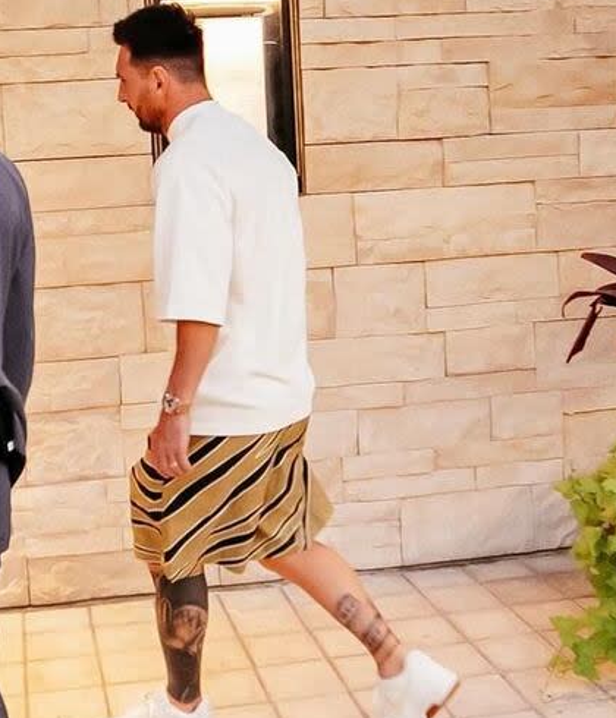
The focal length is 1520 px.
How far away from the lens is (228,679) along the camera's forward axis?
379 cm

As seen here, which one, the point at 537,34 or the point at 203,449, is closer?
the point at 203,449

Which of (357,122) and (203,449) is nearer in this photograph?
(203,449)

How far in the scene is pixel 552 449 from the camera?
181 inches

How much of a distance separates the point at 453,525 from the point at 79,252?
4.49 feet

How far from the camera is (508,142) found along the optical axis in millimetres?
4463

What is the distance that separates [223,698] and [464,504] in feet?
3.94

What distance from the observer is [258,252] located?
308 centimetres

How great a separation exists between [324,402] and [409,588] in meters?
0.59

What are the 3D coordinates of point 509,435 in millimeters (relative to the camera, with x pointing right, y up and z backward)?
(609, -233, -4581)

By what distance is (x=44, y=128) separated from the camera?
168 inches

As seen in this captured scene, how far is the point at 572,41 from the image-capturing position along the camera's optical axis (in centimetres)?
446

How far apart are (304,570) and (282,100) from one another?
160cm

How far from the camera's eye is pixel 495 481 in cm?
460

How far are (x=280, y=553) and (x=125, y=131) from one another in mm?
1559

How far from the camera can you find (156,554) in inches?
125

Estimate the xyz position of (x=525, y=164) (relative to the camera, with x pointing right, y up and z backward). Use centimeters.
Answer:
(65, 58, -448)

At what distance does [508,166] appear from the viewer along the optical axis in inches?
176

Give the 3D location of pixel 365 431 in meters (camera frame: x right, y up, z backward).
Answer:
(0.17, -0.21, -4.51)

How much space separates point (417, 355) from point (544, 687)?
1222 mm
